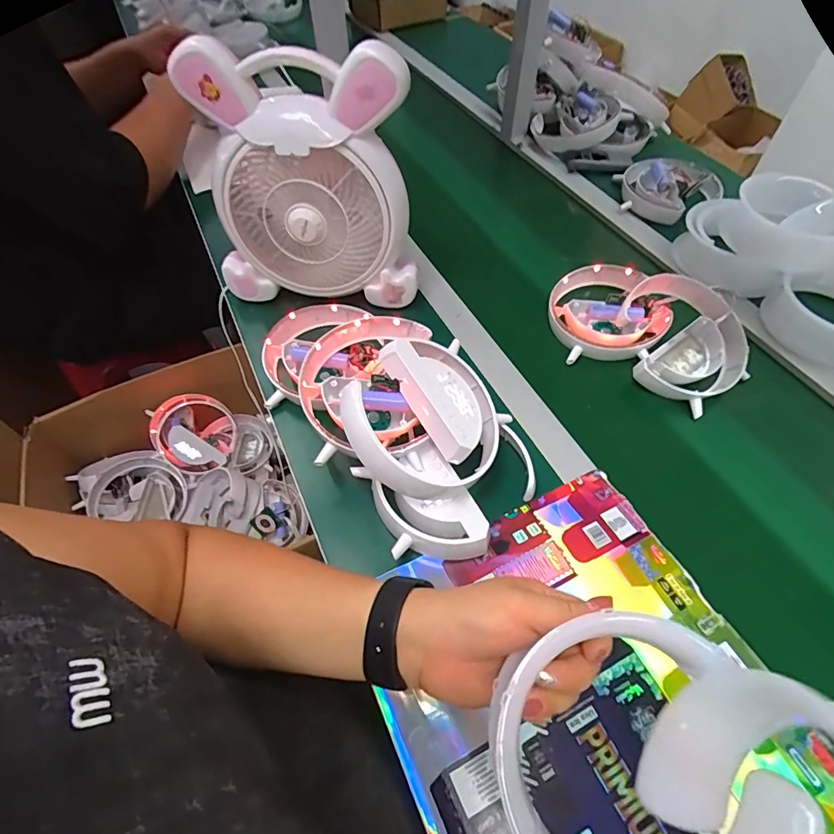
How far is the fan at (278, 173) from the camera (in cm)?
53.2
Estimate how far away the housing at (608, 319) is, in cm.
59.3
